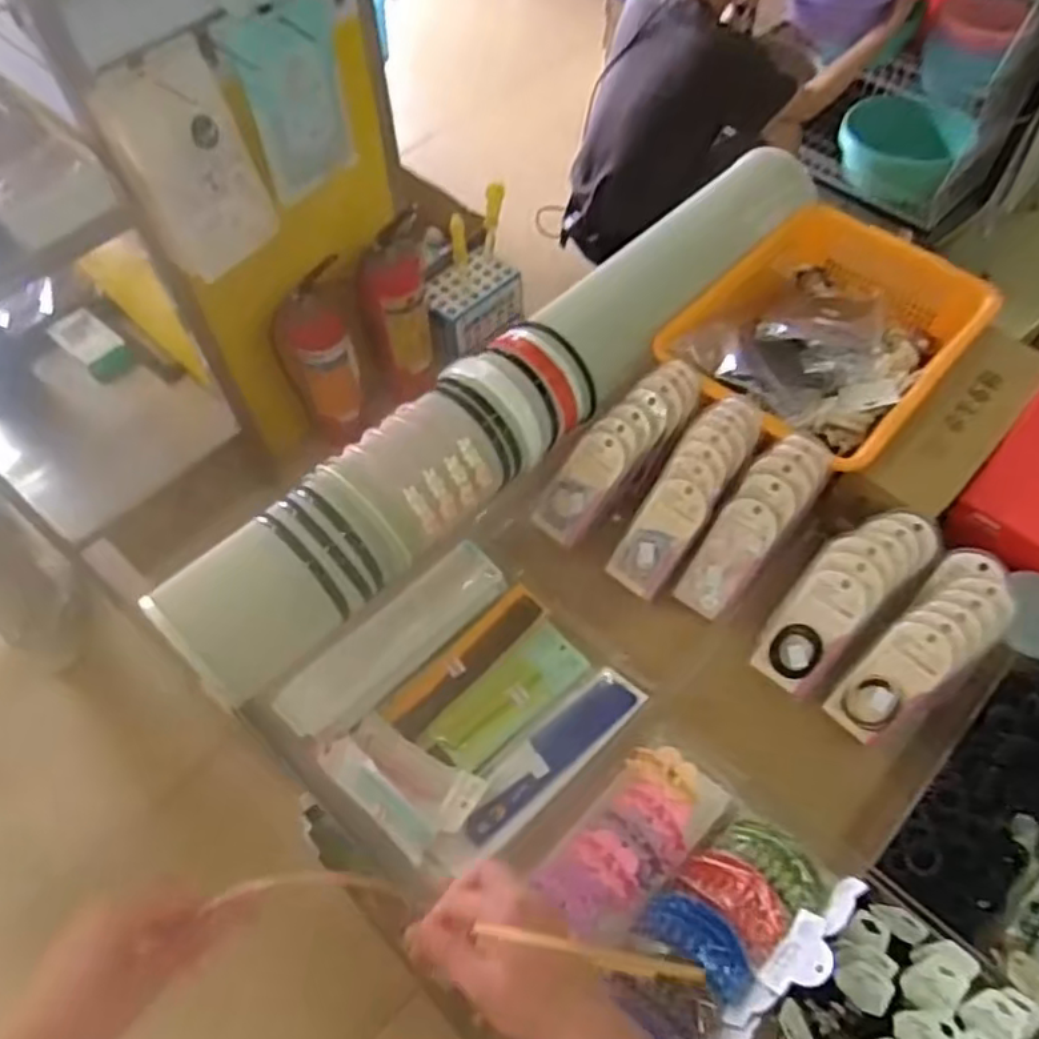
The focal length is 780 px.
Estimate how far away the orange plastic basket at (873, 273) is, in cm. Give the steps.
Endpoints: (729, 268), (932, 395)
True span ≈ 29.7 cm
Span in the image = √((932 − 729)² + (395 − 268)²) = 239 px
Depth = focal length × true span / span in the image = 780 × 29.7 / 239 = 96.9 cm
